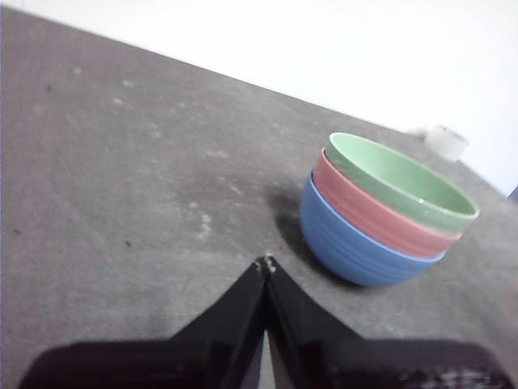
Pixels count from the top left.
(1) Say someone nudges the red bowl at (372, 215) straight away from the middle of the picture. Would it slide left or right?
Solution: right
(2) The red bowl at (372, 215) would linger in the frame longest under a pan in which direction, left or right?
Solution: right
